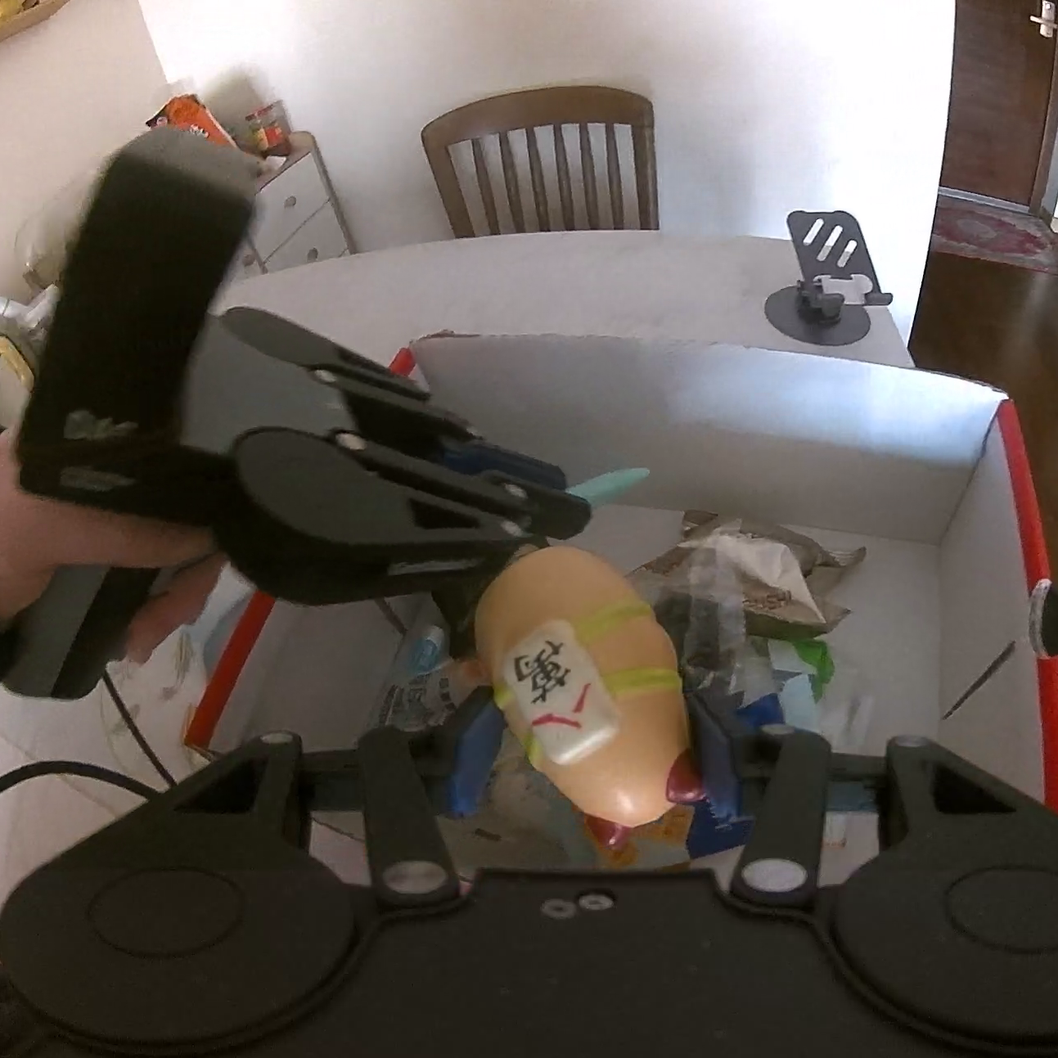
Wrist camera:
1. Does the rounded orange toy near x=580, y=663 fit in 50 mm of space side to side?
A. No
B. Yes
B. Yes
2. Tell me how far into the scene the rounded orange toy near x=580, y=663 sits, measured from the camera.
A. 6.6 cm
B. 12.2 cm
B. 12.2 cm
